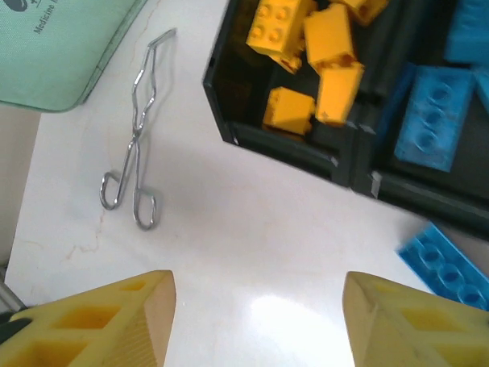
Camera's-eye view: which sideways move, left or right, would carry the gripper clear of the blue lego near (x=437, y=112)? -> left
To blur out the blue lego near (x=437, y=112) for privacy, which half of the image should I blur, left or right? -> right
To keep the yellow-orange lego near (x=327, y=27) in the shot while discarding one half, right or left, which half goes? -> left
